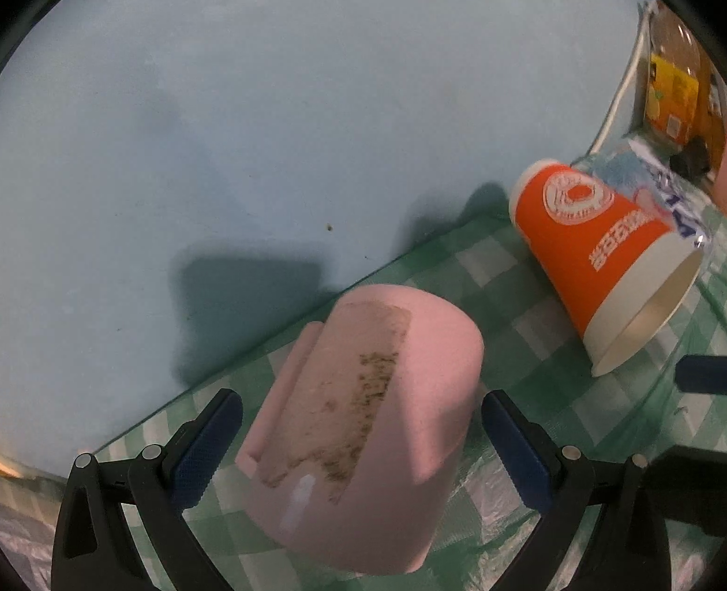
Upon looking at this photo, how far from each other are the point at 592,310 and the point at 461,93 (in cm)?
13.1

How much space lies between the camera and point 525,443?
2.68 inches

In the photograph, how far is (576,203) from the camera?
0.348 feet

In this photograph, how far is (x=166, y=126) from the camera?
0.264 feet

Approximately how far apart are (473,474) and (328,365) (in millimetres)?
92

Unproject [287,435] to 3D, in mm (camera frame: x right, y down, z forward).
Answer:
(-24, 43, 80)

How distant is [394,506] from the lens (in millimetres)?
63

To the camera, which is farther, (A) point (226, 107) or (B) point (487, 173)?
(B) point (487, 173)

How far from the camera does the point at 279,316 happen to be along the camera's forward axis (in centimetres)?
18.6

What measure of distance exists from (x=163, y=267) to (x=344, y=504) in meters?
0.136

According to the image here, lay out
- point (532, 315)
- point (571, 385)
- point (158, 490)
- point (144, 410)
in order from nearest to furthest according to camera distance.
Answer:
point (158, 490) < point (571, 385) < point (532, 315) < point (144, 410)

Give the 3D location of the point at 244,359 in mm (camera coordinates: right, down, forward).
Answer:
(-81, 43, 180)

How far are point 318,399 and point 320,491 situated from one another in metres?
0.028

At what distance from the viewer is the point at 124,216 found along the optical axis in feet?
0.308

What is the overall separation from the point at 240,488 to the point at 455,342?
149 millimetres

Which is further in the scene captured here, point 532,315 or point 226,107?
point 532,315

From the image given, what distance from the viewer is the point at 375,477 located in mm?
66

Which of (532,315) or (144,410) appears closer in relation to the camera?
(532,315)

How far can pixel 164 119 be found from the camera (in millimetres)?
78

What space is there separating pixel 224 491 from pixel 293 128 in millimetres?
203

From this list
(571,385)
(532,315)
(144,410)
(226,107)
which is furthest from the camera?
(144,410)

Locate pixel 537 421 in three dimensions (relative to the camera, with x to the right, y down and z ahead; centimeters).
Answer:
(8.8, 6.3, 11.5)

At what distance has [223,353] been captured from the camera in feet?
0.606
